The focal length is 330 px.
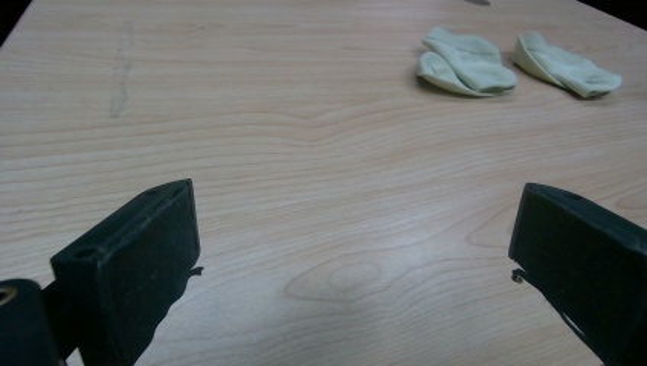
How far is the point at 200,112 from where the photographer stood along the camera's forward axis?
219mm

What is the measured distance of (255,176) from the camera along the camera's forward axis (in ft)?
0.606

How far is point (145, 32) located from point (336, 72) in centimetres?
17.2

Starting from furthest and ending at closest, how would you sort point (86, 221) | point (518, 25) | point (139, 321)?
point (518, 25), point (86, 221), point (139, 321)

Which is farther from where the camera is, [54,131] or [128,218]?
[54,131]

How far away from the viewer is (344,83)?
0.892 feet

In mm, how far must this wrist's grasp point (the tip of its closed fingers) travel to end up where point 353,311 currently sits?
52

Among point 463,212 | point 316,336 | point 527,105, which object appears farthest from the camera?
point 527,105

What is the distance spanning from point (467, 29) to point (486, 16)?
0.087 meters

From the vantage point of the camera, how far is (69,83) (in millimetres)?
223

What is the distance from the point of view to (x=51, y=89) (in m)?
0.215

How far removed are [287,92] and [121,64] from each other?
12.7cm

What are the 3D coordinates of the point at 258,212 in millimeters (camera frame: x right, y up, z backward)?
(-33, -15, -167)

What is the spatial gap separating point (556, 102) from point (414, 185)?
204mm

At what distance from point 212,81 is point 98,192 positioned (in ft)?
0.399

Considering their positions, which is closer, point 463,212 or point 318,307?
point 318,307

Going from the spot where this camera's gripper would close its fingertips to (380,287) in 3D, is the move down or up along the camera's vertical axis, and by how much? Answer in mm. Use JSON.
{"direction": "down", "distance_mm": 39}

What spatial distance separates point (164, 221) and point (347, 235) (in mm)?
105

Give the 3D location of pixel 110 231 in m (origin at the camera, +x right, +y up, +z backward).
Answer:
(-0.040, -0.009, -0.062)

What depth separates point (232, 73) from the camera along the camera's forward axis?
25.9 centimetres

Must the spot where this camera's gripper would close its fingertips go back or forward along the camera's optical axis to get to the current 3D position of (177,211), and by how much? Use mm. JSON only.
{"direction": "back", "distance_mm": 36}

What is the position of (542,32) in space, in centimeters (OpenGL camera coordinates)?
(30.0, 20.7, -45.0)

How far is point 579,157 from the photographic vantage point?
24.1 cm

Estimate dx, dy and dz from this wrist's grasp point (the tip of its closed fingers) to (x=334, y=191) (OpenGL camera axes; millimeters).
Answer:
(-3, 3, -71)

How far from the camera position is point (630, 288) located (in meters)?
0.061

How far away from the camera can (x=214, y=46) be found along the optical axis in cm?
28.8

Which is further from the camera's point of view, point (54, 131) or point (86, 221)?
point (54, 131)
